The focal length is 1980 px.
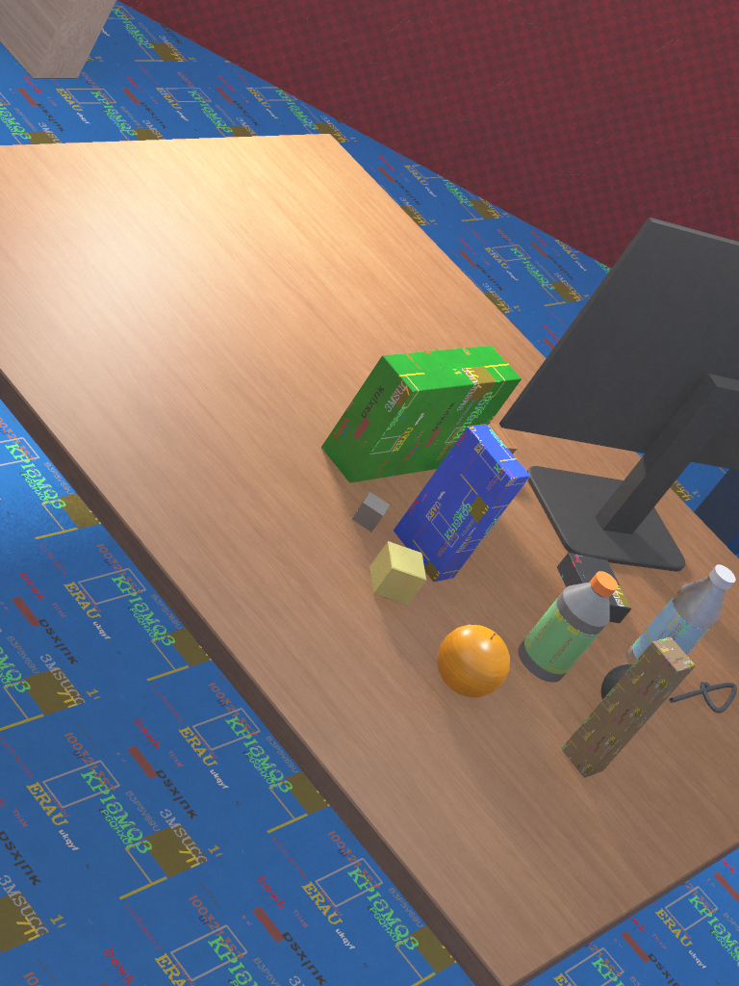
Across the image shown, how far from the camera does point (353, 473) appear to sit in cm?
247.3

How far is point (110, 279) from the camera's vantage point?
8.334ft

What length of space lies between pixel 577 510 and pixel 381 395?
0.40 m

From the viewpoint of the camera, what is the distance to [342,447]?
248.1 centimetres

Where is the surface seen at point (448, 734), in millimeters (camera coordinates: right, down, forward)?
(89, 270, 2216)

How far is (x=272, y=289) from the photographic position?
2.73m

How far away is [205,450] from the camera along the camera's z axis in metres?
2.37

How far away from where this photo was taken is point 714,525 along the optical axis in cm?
437.8

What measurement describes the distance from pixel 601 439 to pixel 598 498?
17.7cm

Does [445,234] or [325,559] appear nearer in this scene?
[325,559]

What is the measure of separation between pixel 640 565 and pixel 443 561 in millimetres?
397

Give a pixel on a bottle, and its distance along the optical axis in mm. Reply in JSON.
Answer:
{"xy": [687, 613], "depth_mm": 2434}

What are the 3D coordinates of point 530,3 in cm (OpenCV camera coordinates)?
(39.9, -121.0, 488.5)

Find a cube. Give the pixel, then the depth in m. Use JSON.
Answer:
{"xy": [397, 573], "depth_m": 2.316}

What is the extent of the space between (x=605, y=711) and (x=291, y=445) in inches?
20.82

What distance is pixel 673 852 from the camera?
7.434 ft

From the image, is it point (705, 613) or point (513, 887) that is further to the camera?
point (705, 613)

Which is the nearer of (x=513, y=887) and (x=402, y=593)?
(x=513, y=887)

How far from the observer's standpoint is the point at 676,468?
2.64 meters
